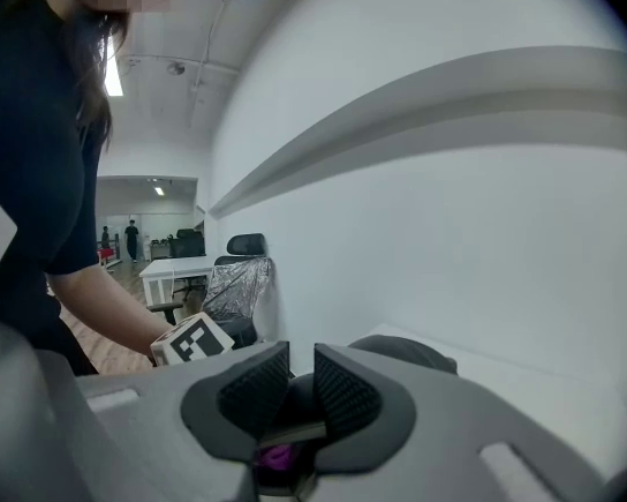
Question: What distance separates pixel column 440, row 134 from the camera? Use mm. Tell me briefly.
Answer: Around 362 millimetres.

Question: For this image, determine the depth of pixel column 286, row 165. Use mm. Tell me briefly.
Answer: Its depth is about 890 millimetres.

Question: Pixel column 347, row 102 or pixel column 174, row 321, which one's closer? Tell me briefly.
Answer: Pretty sure it's pixel column 347, row 102.

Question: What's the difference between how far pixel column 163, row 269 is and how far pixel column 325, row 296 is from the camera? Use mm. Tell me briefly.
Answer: Close to 527 millimetres.

